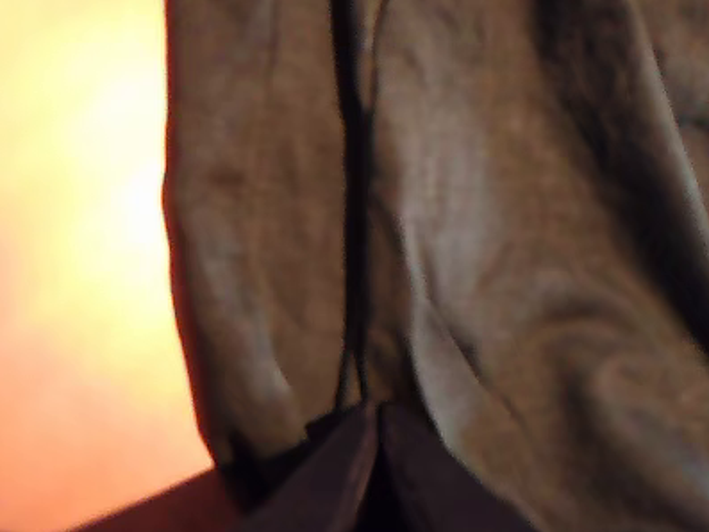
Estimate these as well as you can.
(1) I'd like the distance from the camera to point (63, 234). Give it in m. Use a full sentence.
Solution: The distance from the camera to point (63, 234) is 0.116 meters.
(2) Estimate depth: point (425, 102). Give it in m. Use a full sentence.
Solution: In this image, the depth of point (425, 102) is roughly 0.141 meters.
(3) Measured from the camera, is point (52, 409) farther than point (536, 118)?
Solution: no
(4) What depth does the camera see point (429, 297) at? Give it in m. Use a full sentence.
Solution: The z-distance from the camera to point (429, 297) is 0.137 meters.
(5) How far from point (63, 234) is point (52, 409)? Give it in m. Use a full sentence.
Solution: The distance of point (52, 409) from point (63, 234) is about 0.025 meters.
(6) Camera-to-point (384, 127) range? Give it in m. Use a full sentence.
Solution: From the viewpoint of this photo, point (384, 127) is 0.137 meters away.
(7) How far into the scene is point (615, 163), counting from the camera? Give it in m. Use a full sentence.
Solution: The estimated depth of point (615, 163) from the camera is 0.155 meters.
